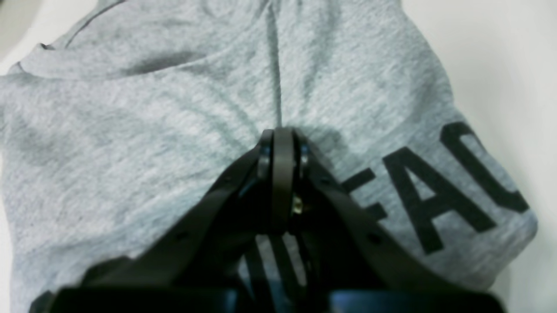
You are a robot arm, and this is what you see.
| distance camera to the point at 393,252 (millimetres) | 59 |
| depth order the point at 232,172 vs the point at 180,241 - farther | point at 232,172 |
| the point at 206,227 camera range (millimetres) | 65 |
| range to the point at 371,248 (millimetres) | 60 |
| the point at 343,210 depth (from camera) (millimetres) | 72 |
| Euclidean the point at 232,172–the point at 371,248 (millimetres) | 55 |
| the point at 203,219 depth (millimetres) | 68 |
